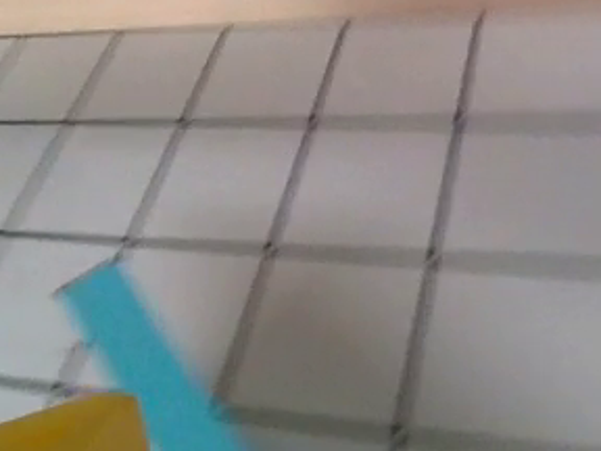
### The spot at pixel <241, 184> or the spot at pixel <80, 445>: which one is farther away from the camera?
spot at pixel <241, 184>

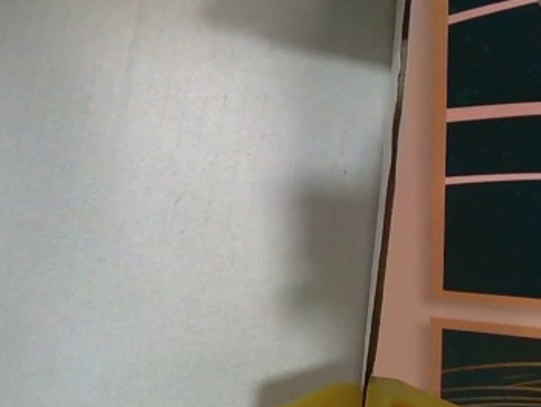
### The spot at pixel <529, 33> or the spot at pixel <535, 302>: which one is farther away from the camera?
spot at pixel <535, 302>

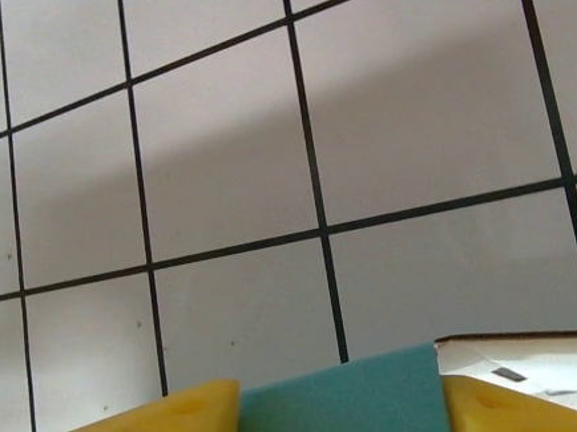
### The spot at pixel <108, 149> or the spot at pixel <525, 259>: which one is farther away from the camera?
spot at pixel <108, 149>

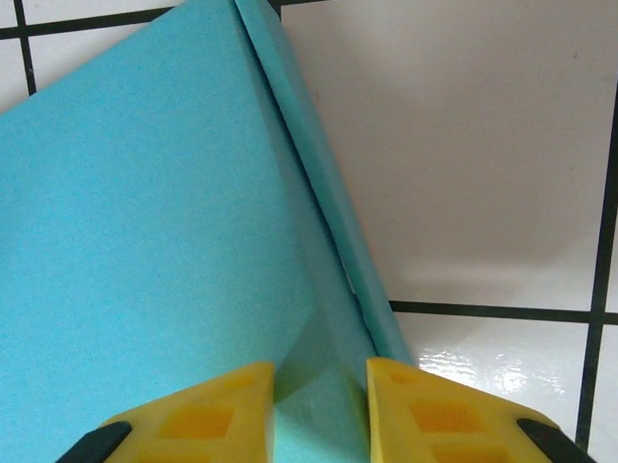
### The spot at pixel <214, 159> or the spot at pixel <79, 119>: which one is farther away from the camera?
spot at pixel <79, 119>

